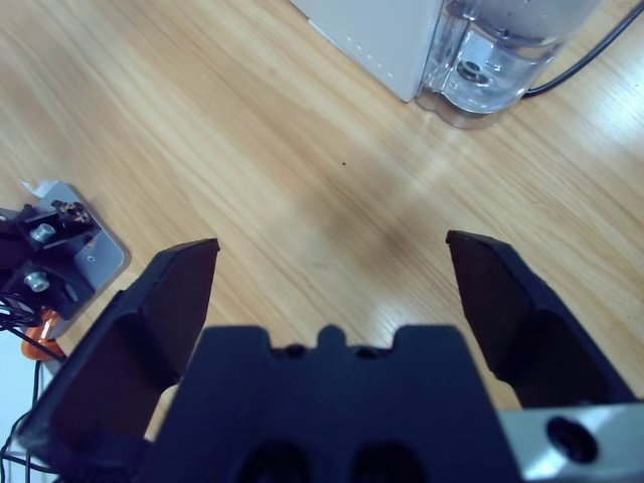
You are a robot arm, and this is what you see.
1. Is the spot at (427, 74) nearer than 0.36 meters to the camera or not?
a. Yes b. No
a
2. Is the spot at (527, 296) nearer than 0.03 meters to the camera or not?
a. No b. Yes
a
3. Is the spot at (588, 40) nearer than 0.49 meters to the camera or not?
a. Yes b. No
a
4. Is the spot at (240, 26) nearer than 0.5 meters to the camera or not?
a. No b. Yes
b
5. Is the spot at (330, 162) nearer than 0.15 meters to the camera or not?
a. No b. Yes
a
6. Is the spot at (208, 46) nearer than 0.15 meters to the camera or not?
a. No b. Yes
a
